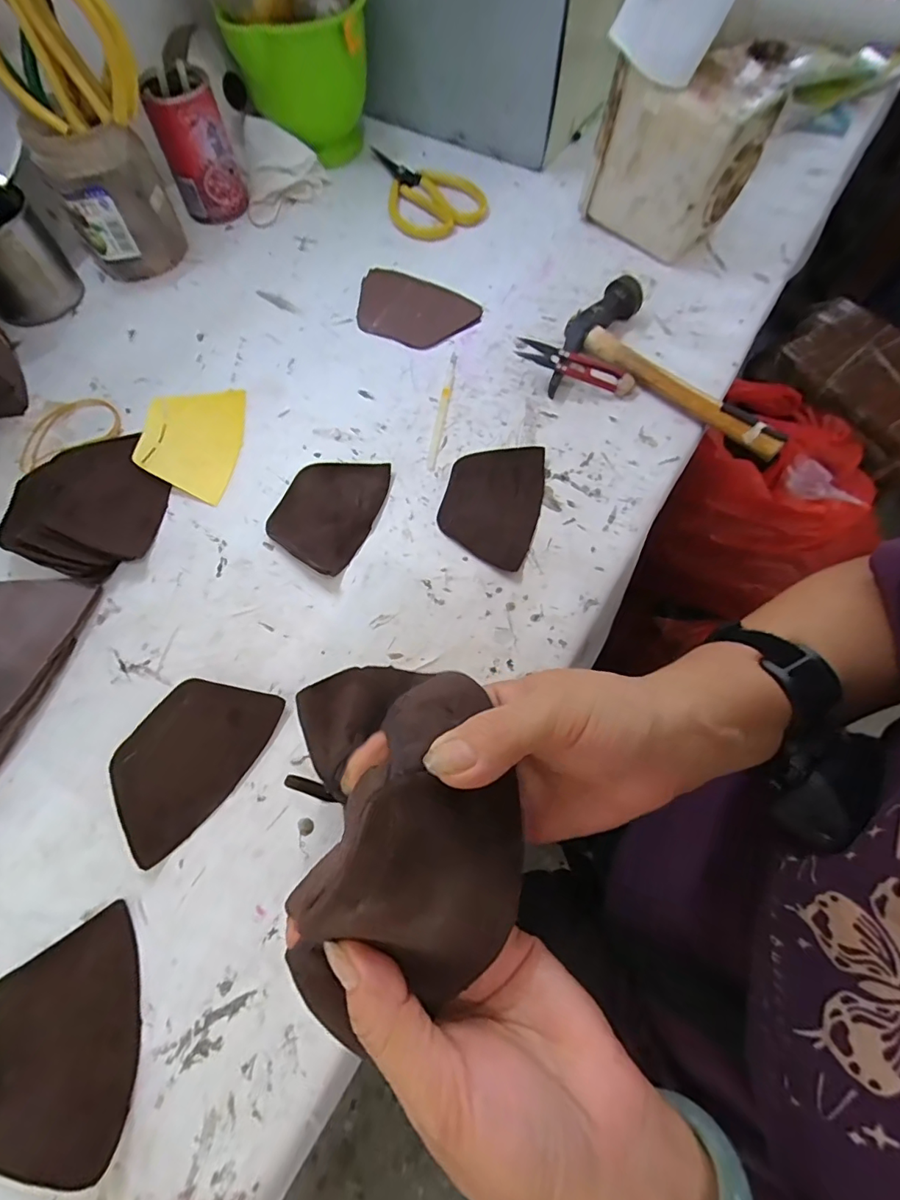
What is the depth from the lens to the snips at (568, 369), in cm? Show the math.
Edge pixels: (515, 352), (635, 387)
True size across the view ≈ 10.6 cm
Size in the image = √((635 − 515)² + (387 − 352)²) = 125 px
Focal length ≈ 500 px
Depth = focal length × true size ÷ size in the image = 500 × 10.6 ÷ 125 = 42.4 cm
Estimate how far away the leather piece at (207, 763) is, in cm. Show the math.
Edge pixels: (282, 698), (133, 858)
True size across the view ≈ 13.4 cm
Size in the image = √((282 − 133)² + (858 − 698)²) = 219 px
Depth = focal length × true size ÷ size in the image = 500 × 13.4 ÷ 219 = 30.6 cm
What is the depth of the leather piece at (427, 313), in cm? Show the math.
Edge pixels: (361, 282), (480, 322)
True size across the view ≈ 11.9 cm
Size in the image = √((480 − 361)² + (322 − 282)²) = 126 px
Depth = focal length × true size ÷ size in the image = 500 × 11.9 ÷ 126 = 47.2 cm
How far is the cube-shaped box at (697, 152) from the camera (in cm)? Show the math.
Edge pixels: (582, 214), (786, 47)
True size across the view ≈ 24.1 cm
Size in the image = √((786 − 582)² + (214 − 47)²) = 264 px
Depth = focal length × true size ÷ size in the image = 500 × 24.1 ÷ 264 = 45.6 cm
